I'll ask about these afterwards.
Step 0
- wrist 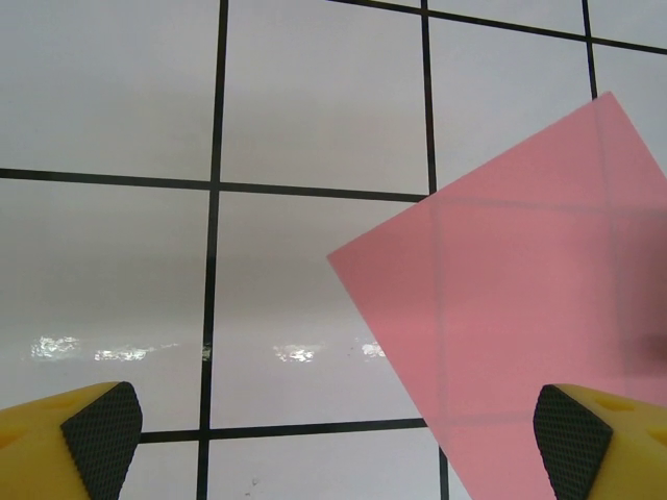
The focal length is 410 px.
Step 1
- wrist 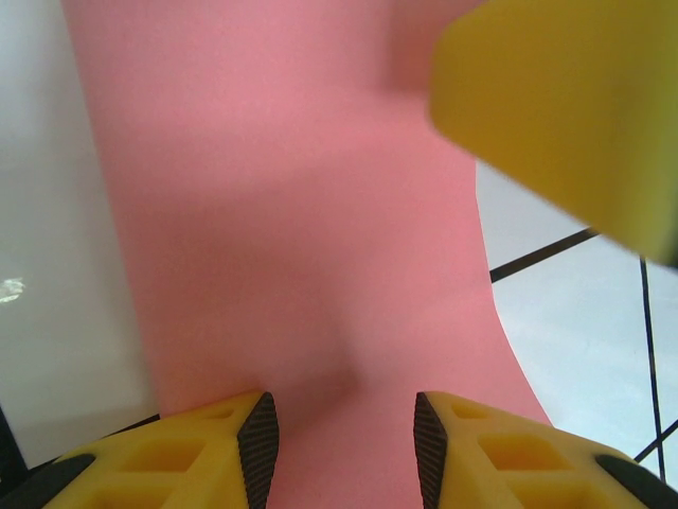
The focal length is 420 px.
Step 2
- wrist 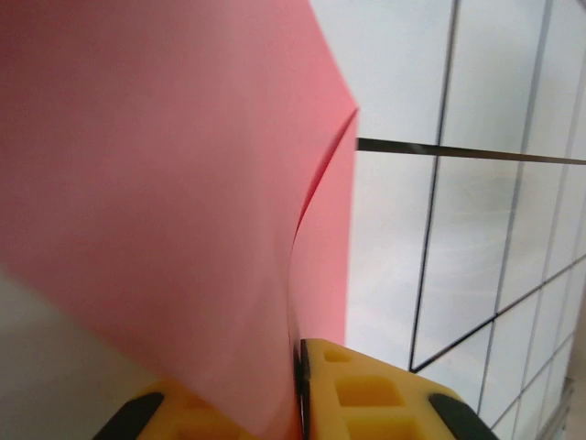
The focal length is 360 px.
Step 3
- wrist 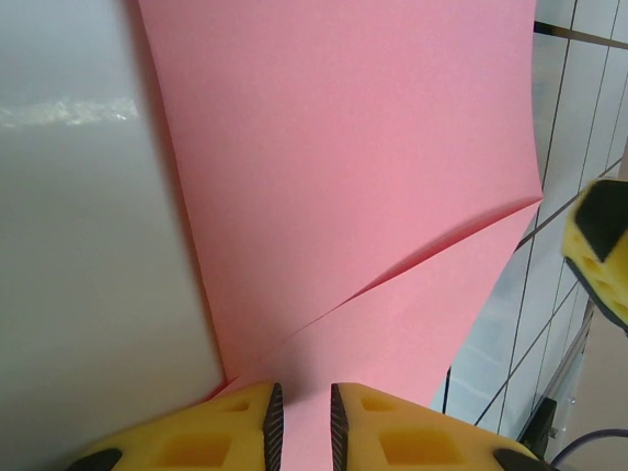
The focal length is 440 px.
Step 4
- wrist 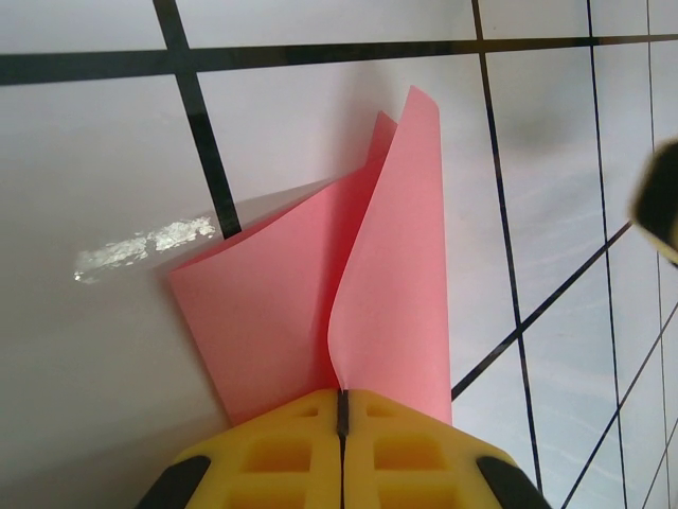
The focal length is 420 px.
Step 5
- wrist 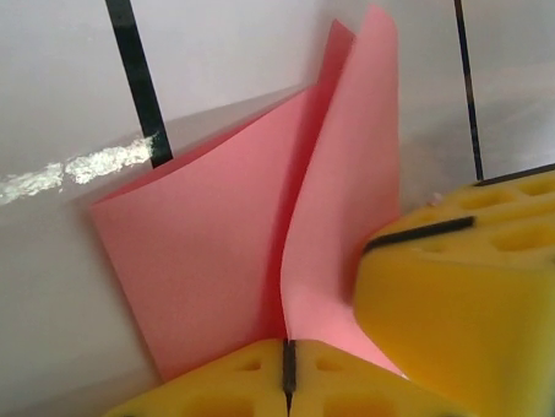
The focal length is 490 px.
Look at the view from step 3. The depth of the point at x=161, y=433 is 67 mm.
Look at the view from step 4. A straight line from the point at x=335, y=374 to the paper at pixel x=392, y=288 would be 26 mm long.
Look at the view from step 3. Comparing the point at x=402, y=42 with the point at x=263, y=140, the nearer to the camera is the point at x=263, y=140.
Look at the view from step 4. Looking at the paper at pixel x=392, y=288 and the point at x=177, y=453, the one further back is the paper at pixel x=392, y=288.
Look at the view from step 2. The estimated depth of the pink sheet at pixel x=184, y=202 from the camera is 78 mm.
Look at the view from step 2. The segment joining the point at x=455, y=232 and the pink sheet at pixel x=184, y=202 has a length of 135 mm.
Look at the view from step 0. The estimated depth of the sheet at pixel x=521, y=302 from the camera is 196 mm.
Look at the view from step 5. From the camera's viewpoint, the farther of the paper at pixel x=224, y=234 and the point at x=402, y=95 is the point at x=402, y=95.
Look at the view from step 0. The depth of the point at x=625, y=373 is 202 mm.
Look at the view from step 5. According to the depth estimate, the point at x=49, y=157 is 68 mm from the camera.
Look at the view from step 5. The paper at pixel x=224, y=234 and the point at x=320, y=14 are 50 mm apart.
